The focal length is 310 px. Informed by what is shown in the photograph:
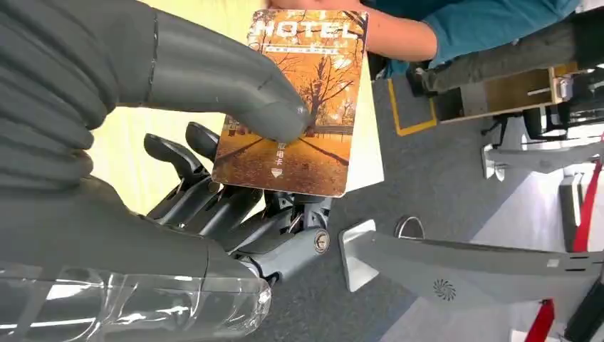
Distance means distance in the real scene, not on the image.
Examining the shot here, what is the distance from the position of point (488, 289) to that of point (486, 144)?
7.550 ft

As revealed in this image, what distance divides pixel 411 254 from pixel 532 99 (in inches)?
57.98

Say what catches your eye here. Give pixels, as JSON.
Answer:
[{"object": "card", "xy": [299, 136]}]

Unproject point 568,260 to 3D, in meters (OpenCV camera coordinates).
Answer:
(0.918, 0.301, 1.052)

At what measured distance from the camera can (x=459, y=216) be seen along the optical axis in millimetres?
2506

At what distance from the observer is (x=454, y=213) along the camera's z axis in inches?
95.68

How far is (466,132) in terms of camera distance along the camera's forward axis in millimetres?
2715

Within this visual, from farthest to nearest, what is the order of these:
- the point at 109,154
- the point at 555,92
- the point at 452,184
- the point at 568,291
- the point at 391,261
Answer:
the point at 452,184 > the point at 555,92 > the point at 391,261 > the point at 568,291 > the point at 109,154

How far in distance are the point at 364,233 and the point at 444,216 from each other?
1.024m

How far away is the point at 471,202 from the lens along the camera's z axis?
2729 mm

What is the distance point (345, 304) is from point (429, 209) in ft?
3.077

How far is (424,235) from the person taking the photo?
205.8 centimetres

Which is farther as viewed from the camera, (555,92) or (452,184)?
(452,184)

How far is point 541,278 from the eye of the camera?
3.342 feet

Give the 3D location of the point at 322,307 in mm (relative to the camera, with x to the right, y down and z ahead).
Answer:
(98, 671, 1536)

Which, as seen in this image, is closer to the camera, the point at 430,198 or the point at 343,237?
the point at 343,237

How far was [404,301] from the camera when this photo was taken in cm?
203.6

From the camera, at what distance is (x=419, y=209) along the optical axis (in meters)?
2.025
